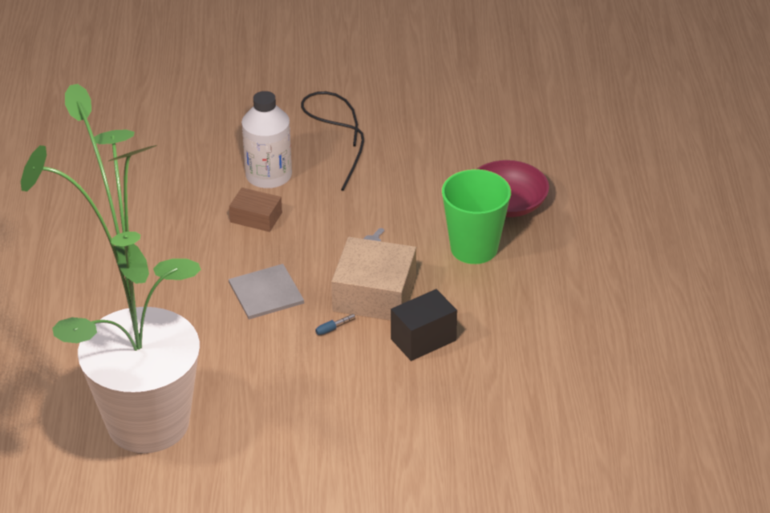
### Estimate the camera's range to the spot at (361, 145). (in feet) No need to be exact.
8 feet.

### The plug at pixel (332, 325) is how far from the camera in feet? No need to be exact.
8 feet.

### Find the depth of the bottle at pixel (266, 143). (in feet) No need to be exact.
8 feet.

### Verify: the spot at (241, 8) has smaller depth from the camera than the spot at (421, 309). Reply YES or NO.
NO.

### The spot at (626, 349) is how far from the camera in feet? No need to be exact.
7 feet.

